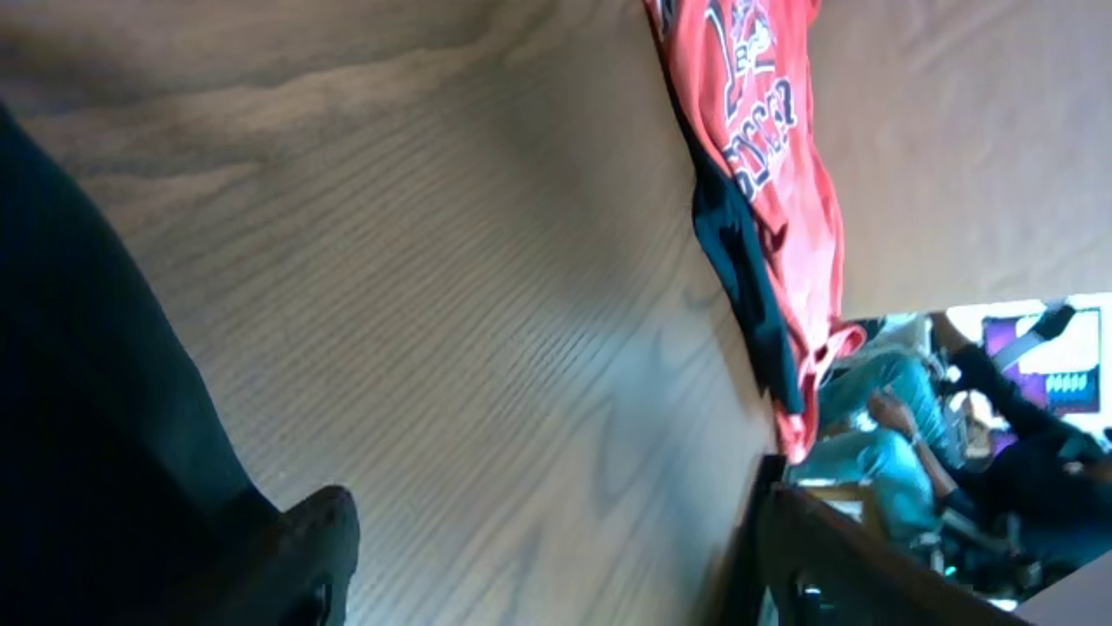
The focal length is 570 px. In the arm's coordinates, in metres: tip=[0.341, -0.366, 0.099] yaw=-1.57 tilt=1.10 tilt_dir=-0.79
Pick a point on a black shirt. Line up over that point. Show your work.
Black shirt: at (96, 409)
Going straight down, the gripper lands at: (253, 481)
Gap right in the picture: about -0.039 m
Gap up in the picture: about 0.017 m
Picture right, in the arm's axes = (cos(yaw), sin(yaw)) = (cos(-1.57), sin(-1.57)) = (0.001, -1.000)
Picture up, in the arm's axes = (-sin(yaw), cos(yaw)) = (1.000, 0.001)
Move = gap right * picture right + gap up * picture up = -0.039 * (0.001, -1.000) + 0.017 * (1.000, 0.001) = (0.017, 0.039) m
Goal = tip + move = (0.341, -0.366) + (0.017, 0.039) = (0.358, -0.327) m
Length of the move = sqrt(0.017^2 + 0.039^2) = 0.043 m
Already lined up (within 0.02 m)? 0.043 >= 0.02, so no
